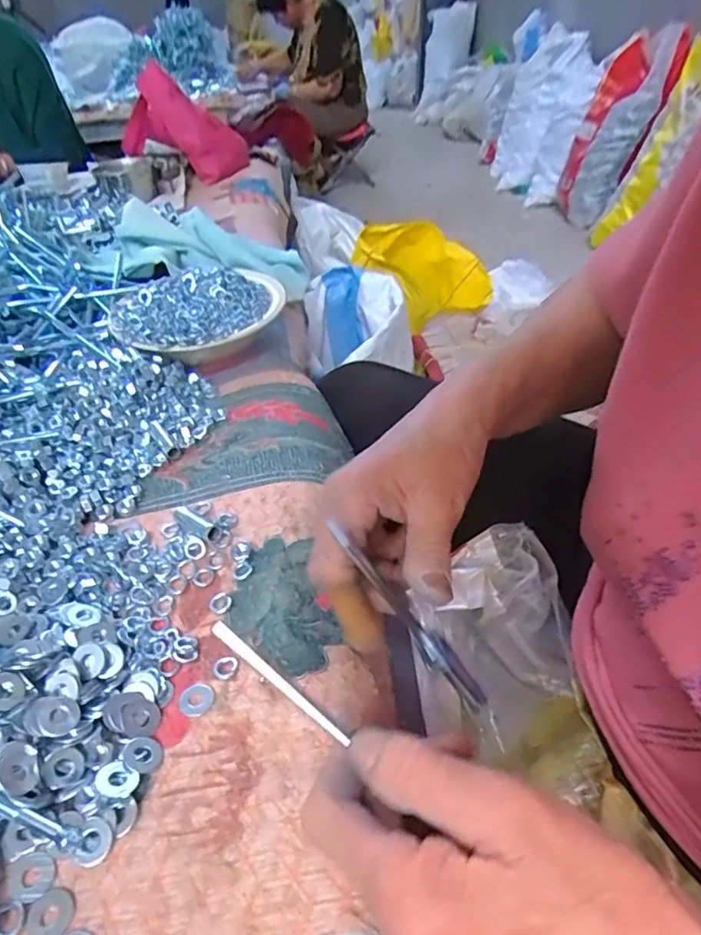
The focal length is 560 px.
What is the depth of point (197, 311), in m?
0.537
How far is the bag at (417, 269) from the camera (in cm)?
113.5
